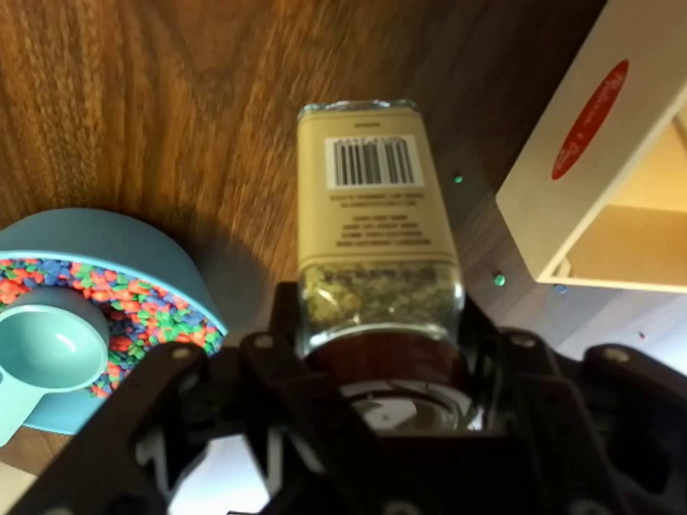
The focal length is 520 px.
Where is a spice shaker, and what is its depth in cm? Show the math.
Pixel: (378, 267)
Edges: (299, 272), (456, 261)
Size in the image = √((456 − 299)² + (272 − 261)²) = 157 px
Actual size ≈ 4.1 cm
Distance from the camera = focal length × actual size ÷ size in the image = 520 × 4.1 ÷ 157 = 13.6 cm
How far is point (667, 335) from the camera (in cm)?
39.3
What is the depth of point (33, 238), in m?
0.237
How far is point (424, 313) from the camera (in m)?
0.133
